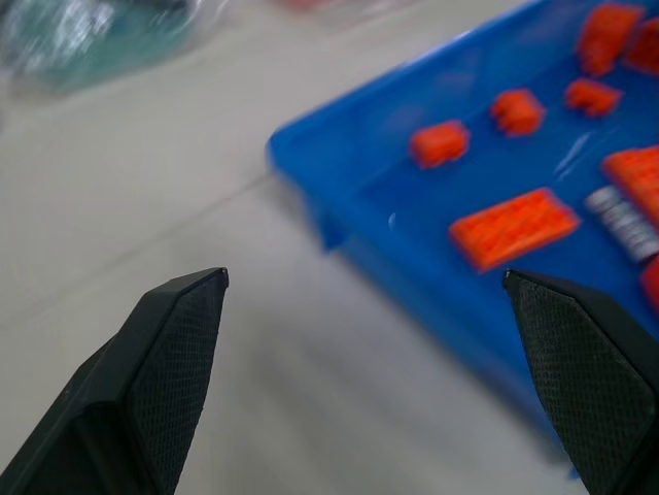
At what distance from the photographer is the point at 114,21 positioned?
33.7 centimetres

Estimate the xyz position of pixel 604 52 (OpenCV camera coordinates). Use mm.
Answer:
(196, -142, 291)

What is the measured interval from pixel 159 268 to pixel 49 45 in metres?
0.249

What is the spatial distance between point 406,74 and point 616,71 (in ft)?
0.618

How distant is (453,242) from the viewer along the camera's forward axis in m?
0.214

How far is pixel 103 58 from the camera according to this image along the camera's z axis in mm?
346

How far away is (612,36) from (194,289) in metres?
0.347

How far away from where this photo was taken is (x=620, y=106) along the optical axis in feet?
0.896

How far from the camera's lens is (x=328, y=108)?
204 mm

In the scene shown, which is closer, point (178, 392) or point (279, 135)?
point (178, 392)

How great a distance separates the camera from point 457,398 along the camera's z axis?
0.543 feet

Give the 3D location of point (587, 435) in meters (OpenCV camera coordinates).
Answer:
(0.044, 0.032, 0.069)

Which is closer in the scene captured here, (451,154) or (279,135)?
(279,135)

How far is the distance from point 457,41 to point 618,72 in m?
0.152

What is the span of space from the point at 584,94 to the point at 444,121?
0.097m

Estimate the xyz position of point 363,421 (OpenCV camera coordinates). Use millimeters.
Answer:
(13, 67, 160)

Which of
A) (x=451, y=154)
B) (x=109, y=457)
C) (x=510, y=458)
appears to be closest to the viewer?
(x=109, y=457)

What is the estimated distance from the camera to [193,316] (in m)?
0.079

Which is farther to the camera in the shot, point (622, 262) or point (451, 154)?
point (451, 154)

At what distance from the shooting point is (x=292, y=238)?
223 millimetres

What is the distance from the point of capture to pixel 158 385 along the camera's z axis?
0.065 m

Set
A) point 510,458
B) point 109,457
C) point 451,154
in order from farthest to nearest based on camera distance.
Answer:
point 451,154 > point 510,458 > point 109,457

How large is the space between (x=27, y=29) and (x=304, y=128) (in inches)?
11.41
